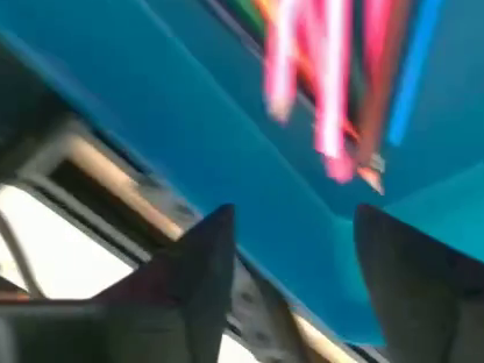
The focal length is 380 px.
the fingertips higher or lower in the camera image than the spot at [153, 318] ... Higher.
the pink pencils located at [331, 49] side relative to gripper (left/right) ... Right.
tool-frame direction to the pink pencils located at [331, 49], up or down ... Up.
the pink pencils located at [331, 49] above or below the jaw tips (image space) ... Above.
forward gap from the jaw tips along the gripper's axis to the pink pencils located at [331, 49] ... 2 in.
